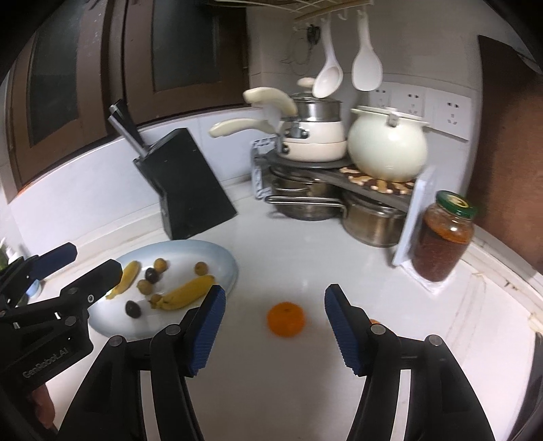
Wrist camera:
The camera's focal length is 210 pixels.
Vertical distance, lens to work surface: 25.1 centimeters
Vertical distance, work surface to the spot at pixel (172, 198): 10.5 centimeters
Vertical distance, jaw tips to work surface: 14.8 centimeters
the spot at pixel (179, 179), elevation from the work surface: 13.8 centimeters
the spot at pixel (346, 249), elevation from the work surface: 0.0 centimeters
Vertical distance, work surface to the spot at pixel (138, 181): 13.4 centimeters
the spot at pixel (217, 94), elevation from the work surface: 30.7 centimeters
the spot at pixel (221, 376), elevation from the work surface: 0.0 centimeters
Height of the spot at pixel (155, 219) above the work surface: 2.9 centimeters
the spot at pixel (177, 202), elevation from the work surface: 9.3 centimeters
